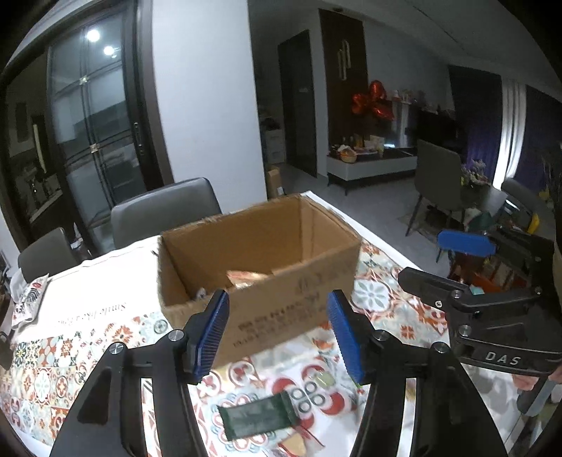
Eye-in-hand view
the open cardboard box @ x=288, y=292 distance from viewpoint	8.8 inches.
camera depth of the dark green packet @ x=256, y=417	7.6 inches.
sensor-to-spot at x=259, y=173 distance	56.2 inches.
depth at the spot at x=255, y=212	12.8 inches.
